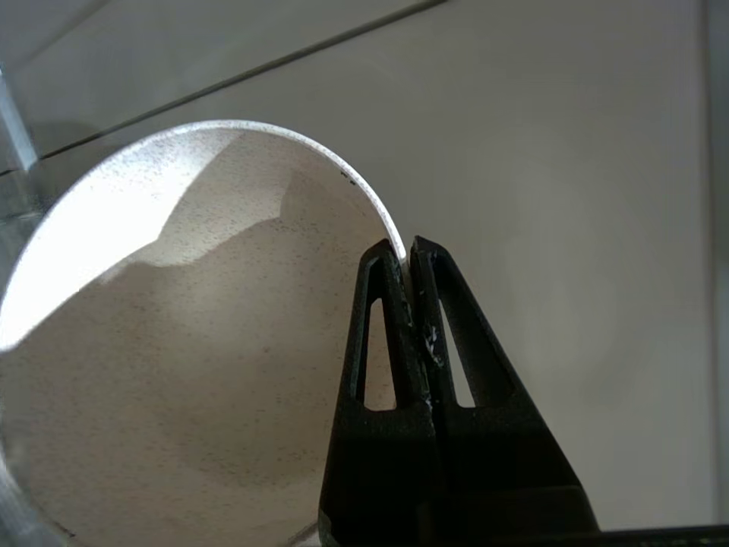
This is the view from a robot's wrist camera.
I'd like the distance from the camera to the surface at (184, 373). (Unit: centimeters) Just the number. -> 18.0
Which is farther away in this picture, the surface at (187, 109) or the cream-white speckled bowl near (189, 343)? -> surface at (187, 109)
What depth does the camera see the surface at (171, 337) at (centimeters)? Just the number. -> 18.0
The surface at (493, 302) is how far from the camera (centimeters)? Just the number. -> 21.8
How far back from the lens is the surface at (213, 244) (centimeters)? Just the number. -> 17.6
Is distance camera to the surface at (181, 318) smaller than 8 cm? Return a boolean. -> False
